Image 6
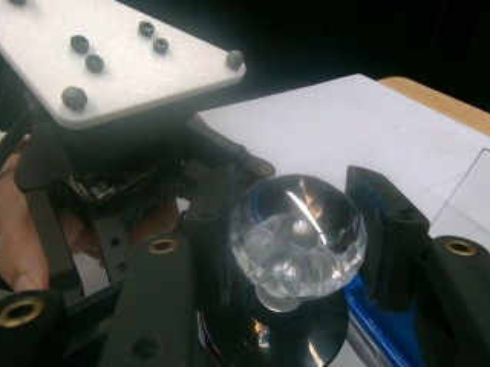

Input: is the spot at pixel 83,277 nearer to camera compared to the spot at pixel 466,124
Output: yes
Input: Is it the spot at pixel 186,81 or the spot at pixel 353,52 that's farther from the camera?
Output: Farther: the spot at pixel 353,52
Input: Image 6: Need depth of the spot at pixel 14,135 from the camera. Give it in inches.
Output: It's 6.3 in away.
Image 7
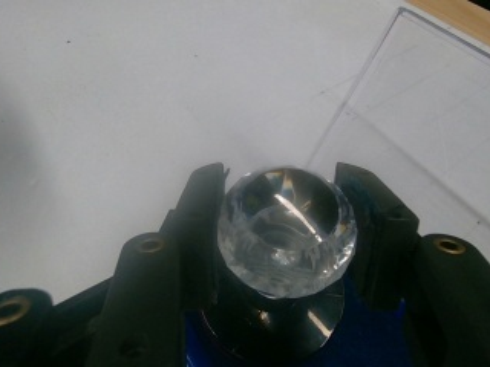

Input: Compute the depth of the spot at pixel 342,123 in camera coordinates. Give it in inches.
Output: About 8.2 in.
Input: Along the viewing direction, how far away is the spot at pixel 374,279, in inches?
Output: 3.1 in or so.
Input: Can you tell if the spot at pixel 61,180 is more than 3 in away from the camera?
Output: yes
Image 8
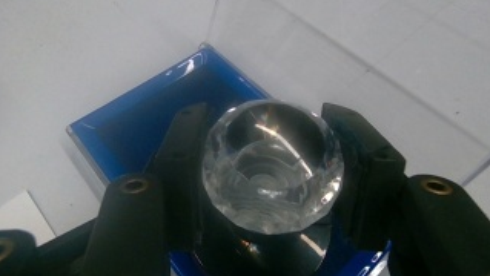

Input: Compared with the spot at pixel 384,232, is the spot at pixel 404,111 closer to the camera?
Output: no
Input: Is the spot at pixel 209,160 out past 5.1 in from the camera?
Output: no
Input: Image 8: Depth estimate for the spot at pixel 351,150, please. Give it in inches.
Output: It's roughly 3.3 in from the lens.
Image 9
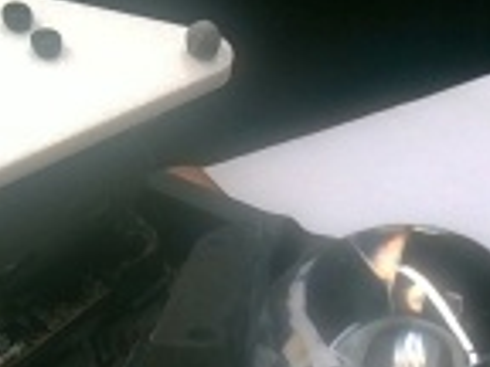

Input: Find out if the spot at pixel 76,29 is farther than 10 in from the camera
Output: no
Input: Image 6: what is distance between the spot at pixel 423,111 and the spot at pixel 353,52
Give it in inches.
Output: Straight line: 38.3 in.
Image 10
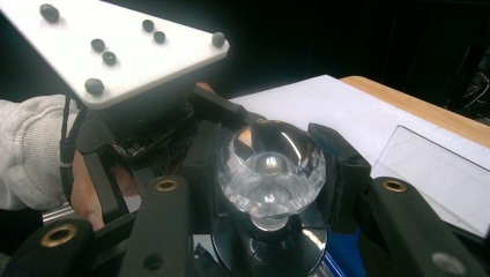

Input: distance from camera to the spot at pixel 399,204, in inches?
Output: Approximately 2.4 in.
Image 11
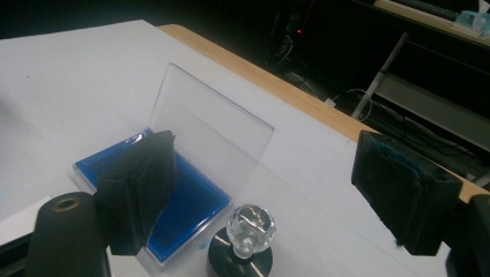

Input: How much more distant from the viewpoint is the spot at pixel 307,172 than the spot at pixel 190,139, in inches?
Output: Estimated 1.8 in.
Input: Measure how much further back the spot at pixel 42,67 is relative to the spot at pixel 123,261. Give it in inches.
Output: About 6.6 in further away.
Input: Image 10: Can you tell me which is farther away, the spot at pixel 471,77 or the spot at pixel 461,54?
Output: The spot at pixel 471,77 is farther.
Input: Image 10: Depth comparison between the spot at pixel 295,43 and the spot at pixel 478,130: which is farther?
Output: The spot at pixel 295,43, it's more distant.
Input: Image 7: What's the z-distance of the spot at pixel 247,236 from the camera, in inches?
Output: Estimated at 3.2 in.
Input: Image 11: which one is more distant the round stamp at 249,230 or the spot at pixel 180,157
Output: That's the spot at pixel 180,157.
